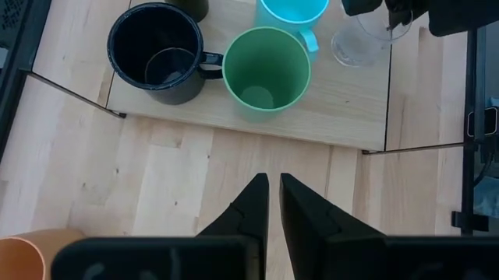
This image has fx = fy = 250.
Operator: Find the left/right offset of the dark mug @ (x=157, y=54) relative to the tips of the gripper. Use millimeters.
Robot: Left by 145 mm
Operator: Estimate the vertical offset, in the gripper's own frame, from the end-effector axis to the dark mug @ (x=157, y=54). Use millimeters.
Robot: Up by 51 mm
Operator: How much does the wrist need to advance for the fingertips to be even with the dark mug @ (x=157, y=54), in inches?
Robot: Approx. 11.0 in
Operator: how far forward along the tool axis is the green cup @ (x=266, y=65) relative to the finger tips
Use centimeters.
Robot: Approx. 22.7 cm
